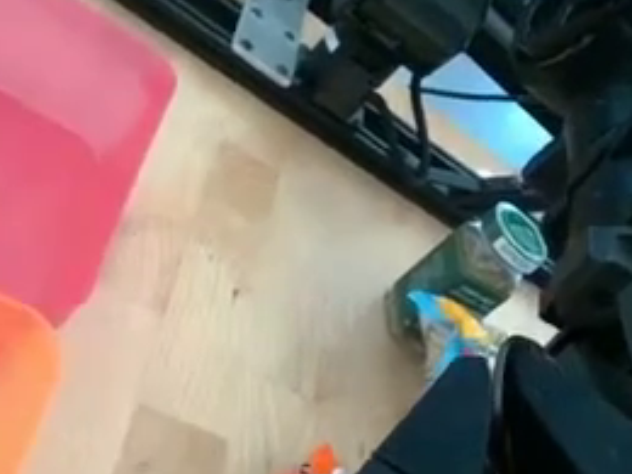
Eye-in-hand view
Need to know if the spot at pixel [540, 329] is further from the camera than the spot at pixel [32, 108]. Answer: Yes
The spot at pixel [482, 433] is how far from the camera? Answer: Approximately 0.078 metres
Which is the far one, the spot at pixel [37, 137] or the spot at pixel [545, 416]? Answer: The spot at pixel [37, 137]
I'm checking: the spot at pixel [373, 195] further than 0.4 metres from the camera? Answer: Yes
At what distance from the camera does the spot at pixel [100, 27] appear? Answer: Approximately 0.415 metres
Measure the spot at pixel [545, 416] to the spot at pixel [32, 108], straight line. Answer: Approximately 0.405 metres
